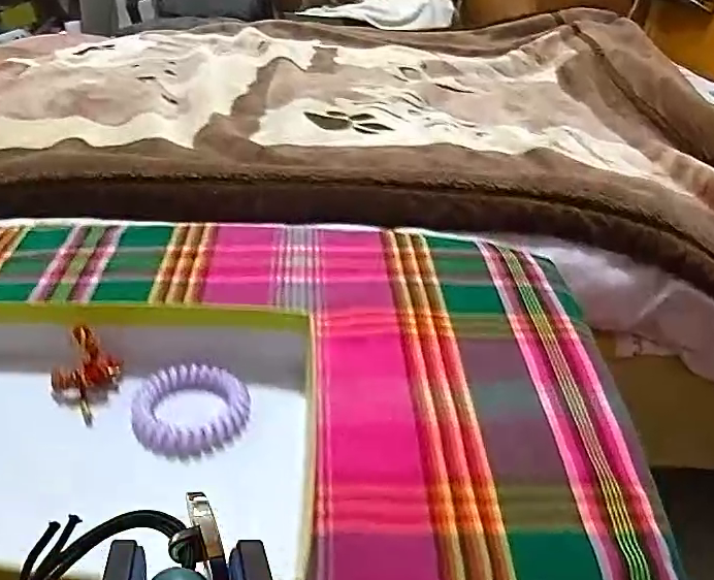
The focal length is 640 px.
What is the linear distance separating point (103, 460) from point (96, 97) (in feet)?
2.92

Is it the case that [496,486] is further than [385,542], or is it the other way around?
[496,486]

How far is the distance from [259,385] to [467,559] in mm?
128

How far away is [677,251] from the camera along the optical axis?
569 millimetres

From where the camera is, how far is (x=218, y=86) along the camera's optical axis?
3.599 ft

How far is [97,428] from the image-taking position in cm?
25.7

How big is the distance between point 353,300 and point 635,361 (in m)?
0.39

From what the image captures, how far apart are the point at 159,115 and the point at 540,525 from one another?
0.83 metres

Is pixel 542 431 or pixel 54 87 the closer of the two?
pixel 542 431

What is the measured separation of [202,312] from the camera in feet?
0.96

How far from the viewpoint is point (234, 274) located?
38.4cm

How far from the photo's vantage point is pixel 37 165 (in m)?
0.57

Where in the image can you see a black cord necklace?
[82, 545]

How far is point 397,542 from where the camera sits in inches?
8.86

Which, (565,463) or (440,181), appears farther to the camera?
(440,181)

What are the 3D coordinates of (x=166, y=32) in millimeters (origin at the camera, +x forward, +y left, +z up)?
(1677, 496, 759)

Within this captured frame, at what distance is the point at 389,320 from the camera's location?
0.35 metres

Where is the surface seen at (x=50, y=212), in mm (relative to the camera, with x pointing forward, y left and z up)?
(549, 283, 82)
